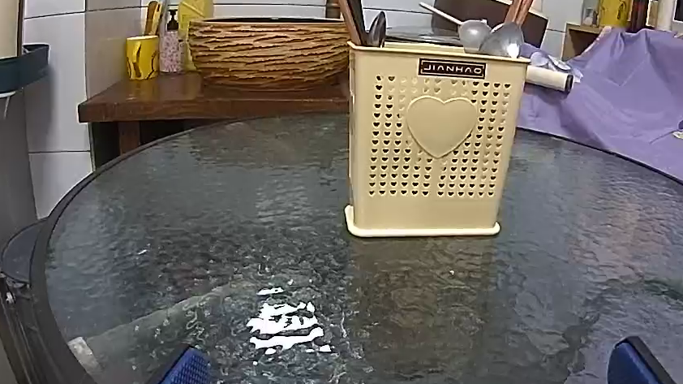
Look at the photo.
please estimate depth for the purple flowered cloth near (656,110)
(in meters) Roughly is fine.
0.99
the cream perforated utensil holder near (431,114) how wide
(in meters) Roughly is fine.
0.13
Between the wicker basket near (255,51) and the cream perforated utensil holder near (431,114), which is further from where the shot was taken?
wicker basket
